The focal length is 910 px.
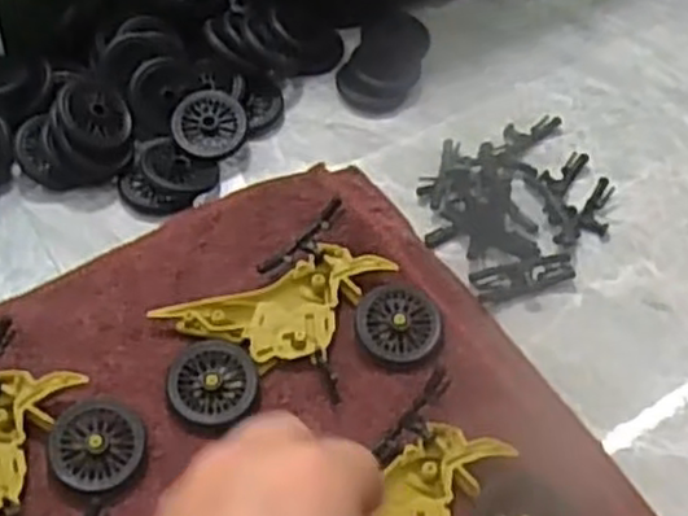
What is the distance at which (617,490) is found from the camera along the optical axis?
14.57 inches

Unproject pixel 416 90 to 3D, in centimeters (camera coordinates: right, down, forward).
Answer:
(4.0, -9.2, 50.0)

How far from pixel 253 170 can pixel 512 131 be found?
0.14 meters

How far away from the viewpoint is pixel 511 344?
40.5 cm

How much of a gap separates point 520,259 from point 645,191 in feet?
0.28

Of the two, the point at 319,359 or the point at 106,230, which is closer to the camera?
the point at 319,359

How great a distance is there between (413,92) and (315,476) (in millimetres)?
301

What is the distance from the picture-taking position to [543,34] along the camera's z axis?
53.2 centimetres

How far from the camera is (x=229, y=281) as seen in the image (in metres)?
0.41

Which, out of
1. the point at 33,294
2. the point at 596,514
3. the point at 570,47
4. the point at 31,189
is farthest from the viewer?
the point at 570,47

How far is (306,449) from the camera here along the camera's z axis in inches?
9.74

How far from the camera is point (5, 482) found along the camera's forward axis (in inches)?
13.64

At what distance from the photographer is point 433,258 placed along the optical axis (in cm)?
43.0

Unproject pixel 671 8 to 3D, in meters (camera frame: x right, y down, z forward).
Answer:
(0.198, -0.151, 0.557)

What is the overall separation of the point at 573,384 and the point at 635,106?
7.20 inches

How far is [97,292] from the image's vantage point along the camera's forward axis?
405 millimetres

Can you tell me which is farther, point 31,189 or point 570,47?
point 570,47

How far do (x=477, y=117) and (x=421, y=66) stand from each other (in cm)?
4.4

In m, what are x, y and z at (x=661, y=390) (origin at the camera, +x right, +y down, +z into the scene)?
(0.138, 0.058, 0.401)

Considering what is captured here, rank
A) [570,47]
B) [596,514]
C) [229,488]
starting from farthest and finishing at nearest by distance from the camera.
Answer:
1. [570,47]
2. [596,514]
3. [229,488]

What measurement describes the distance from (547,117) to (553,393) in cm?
16.5

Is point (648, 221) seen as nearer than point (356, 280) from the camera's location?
No

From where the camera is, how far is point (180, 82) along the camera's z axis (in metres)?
0.46
